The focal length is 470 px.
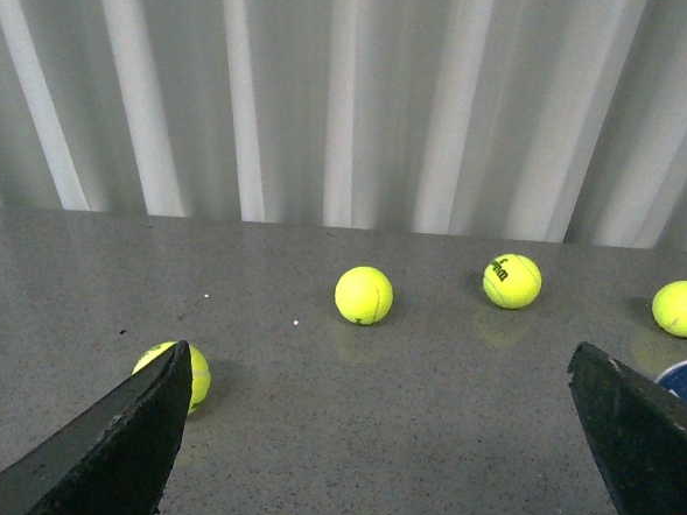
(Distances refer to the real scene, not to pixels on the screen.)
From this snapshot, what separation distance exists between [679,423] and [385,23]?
63.4cm

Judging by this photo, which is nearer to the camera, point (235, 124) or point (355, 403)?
point (355, 403)

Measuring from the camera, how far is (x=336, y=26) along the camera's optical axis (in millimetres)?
610

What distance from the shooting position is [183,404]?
9.5 cm

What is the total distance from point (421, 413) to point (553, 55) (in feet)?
1.678

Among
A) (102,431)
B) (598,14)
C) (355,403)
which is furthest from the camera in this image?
(598,14)

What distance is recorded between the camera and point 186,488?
36.0 centimetres

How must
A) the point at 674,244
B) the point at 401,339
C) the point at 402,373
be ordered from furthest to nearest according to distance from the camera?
the point at 674,244, the point at 401,339, the point at 402,373

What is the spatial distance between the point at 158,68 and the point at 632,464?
0.716 metres

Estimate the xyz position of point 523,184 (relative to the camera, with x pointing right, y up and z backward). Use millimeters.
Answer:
(281, 114, -733)

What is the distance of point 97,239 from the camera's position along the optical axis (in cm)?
68.6

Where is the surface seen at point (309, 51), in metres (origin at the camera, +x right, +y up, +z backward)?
(-0.047, 0.285, -0.645)

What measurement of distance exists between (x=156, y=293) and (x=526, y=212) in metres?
0.566

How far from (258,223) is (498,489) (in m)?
0.529

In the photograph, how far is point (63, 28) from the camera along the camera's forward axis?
64.4 centimetres

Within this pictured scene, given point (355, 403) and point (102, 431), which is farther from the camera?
point (355, 403)

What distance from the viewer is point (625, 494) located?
0.085m

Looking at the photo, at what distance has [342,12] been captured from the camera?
60.0 centimetres

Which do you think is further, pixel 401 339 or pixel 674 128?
pixel 674 128

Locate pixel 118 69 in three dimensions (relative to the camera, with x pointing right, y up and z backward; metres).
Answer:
(-0.319, 0.267, -0.652)

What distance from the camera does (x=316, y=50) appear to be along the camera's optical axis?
641 mm

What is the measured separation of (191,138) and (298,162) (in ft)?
0.558

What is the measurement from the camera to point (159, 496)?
8.6 centimetres
